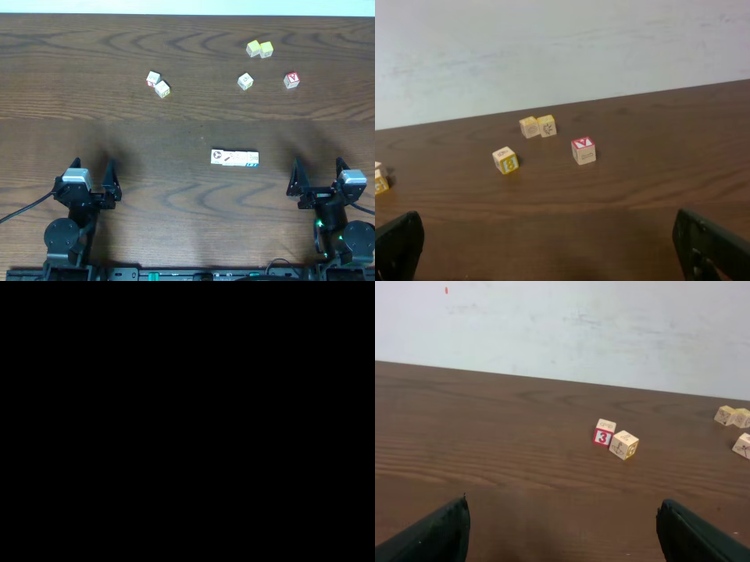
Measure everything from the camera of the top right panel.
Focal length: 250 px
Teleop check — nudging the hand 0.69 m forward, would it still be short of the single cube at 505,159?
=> no
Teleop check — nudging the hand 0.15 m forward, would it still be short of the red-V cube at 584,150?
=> yes
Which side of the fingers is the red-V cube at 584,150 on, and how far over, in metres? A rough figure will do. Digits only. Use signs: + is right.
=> 0.06
